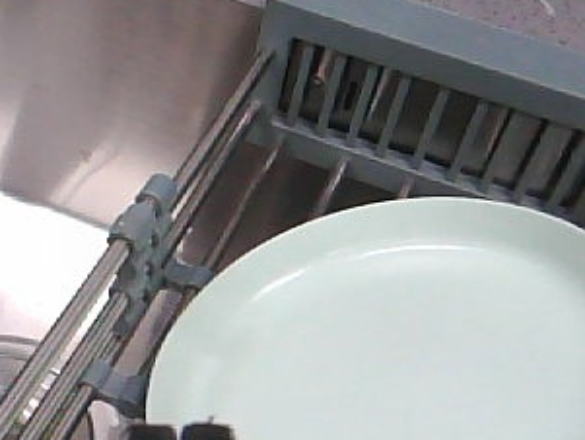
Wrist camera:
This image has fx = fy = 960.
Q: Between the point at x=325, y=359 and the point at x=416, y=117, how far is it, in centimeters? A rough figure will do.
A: Approx. 16 cm
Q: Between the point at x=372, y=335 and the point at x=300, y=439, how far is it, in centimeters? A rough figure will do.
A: Approx. 6 cm
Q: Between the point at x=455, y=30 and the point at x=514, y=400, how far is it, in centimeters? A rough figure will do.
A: Approx. 20 cm
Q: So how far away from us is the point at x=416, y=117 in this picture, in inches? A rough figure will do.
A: Approx. 19 in
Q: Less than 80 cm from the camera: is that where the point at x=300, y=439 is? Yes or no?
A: Yes
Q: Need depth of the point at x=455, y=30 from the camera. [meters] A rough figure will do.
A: Approx. 0.47 m
